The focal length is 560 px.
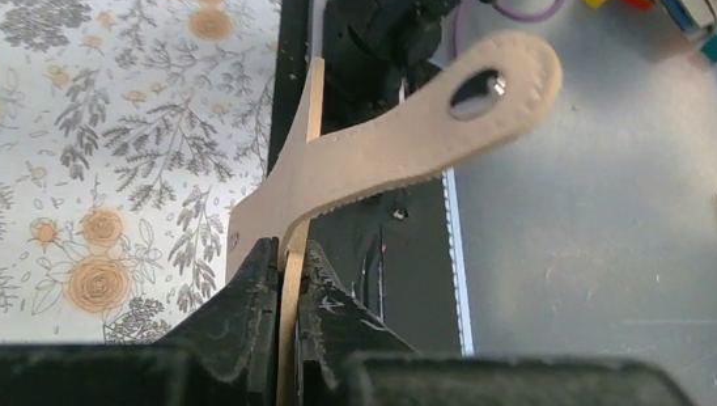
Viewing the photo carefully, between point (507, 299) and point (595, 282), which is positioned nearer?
point (507, 299)

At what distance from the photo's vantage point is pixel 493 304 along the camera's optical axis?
1.474 feet

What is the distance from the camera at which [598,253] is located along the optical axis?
0.506m

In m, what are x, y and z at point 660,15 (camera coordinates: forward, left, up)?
(0.711, -0.362, 0.228)

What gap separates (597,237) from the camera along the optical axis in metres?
0.513

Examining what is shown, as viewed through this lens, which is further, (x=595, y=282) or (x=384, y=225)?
(x=595, y=282)

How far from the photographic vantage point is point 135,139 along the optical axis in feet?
1.391

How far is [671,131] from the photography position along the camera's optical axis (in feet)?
2.013

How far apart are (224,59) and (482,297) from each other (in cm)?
29.5

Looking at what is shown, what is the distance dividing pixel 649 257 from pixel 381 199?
247mm

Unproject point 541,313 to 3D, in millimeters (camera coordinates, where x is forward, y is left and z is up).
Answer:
(459, -140, -86)

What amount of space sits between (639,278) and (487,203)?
0.469 feet

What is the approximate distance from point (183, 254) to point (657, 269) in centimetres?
40.2

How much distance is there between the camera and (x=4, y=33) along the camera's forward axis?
0.432 metres

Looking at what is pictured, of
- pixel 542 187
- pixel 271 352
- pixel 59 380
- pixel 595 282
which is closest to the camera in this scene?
pixel 59 380

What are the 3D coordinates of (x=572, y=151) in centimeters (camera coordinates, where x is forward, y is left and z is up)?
(55.6, -20.0, 4.9)

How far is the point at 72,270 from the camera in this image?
0.364 metres

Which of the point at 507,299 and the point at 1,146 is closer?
the point at 1,146

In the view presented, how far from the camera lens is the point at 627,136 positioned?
58.9 centimetres

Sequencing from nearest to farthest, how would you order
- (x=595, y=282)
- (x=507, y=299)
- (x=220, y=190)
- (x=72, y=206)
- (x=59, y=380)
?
(x=59, y=380), (x=72, y=206), (x=220, y=190), (x=507, y=299), (x=595, y=282)

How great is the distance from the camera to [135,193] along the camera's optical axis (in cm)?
40.4

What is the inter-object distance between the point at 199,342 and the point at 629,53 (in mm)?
689

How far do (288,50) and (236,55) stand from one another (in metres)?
0.051
